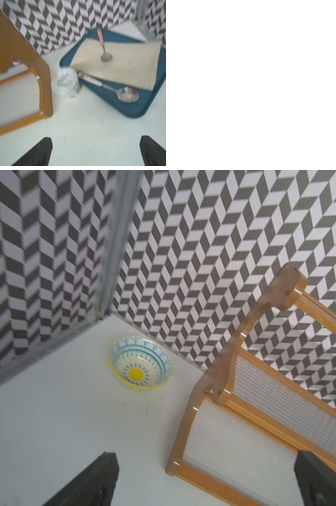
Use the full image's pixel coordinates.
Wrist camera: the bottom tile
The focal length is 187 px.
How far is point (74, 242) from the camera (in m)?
0.332
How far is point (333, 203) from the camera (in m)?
0.329
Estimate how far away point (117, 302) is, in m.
0.512
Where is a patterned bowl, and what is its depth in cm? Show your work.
Position in the image: (140, 363)
Endpoints: (108, 358), (172, 367)
Size in the image = sqrt((172 - 108)^2 + (367 - 358)^2) = 65 px
Physical size ≈ 12.9 cm
Depth = focal length * physical size / size in the image = 187 * 12.9 / 65 = 37.1 cm
